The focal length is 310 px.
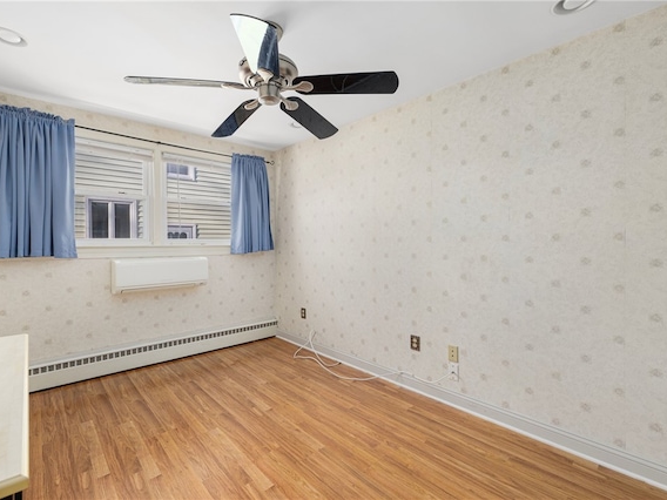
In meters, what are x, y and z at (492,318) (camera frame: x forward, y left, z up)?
(2.09, -1.05, -0.45)

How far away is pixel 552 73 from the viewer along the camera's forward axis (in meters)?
1.85

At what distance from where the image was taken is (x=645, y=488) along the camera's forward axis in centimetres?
155

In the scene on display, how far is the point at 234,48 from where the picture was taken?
1789 mm

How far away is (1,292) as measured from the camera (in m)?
2.25

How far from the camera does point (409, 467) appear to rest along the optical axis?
5.47ft

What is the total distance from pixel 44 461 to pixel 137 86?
2383 millimetres

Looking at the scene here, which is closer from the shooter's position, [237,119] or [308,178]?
[237,119]

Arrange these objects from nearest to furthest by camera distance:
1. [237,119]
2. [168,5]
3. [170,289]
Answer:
[168,5] < [237,119] < [170,289]

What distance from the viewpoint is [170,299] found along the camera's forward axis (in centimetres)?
308

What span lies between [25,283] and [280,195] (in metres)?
2.49

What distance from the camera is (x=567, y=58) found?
1.80m

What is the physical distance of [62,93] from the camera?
229cm

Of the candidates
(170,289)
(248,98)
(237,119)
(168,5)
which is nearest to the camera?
(168,5)

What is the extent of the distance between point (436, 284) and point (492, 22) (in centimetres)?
162

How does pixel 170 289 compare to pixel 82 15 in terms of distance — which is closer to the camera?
pixel 82 15

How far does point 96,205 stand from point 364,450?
9.62ft

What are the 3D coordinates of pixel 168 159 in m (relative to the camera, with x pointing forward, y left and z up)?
(3.10, 1.68, 0.92)

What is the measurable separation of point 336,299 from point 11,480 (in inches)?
105

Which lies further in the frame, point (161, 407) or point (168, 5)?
point (161, 407)

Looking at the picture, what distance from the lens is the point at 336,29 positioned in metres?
1.64

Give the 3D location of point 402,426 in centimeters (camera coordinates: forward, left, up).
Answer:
(203, -44, -115)

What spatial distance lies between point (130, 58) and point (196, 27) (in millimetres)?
573
